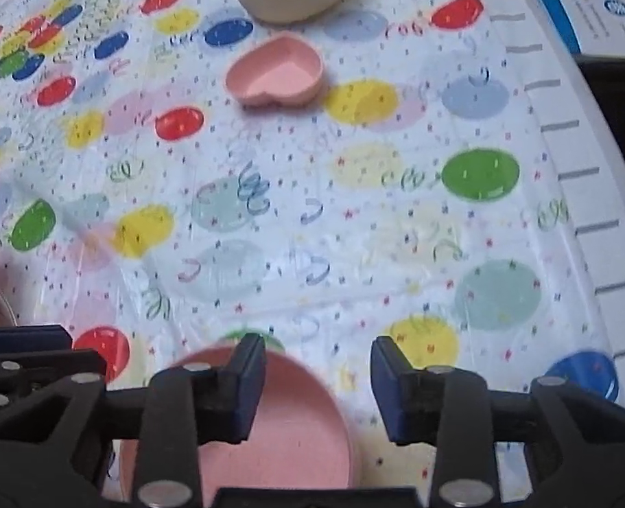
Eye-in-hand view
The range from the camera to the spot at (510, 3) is 358 mm.
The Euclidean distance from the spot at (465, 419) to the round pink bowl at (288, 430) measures 194 mm.
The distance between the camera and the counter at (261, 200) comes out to 330 mm.
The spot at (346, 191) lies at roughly 319 mm from the camera.
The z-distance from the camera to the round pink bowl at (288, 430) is 256 mm.
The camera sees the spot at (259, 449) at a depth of 258 mm.
